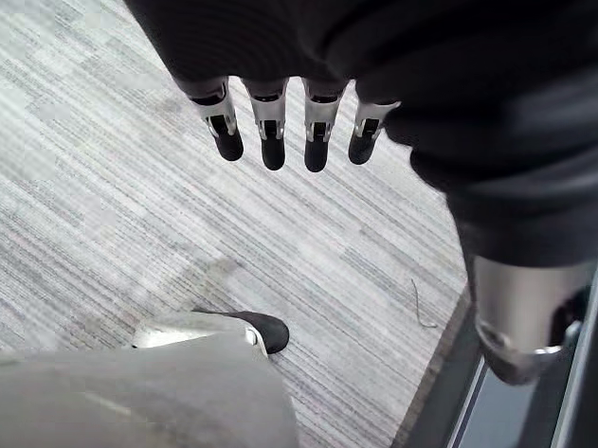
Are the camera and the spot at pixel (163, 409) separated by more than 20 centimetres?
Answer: no
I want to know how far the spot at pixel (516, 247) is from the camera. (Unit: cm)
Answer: 6.3 centimetres
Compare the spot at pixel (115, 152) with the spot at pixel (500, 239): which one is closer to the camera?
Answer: the spot at pixel (500, 239)
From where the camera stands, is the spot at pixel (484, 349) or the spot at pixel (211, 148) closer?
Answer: the spot at pixel (484, 349)
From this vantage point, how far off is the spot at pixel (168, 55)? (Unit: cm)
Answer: 8.1 centimetres
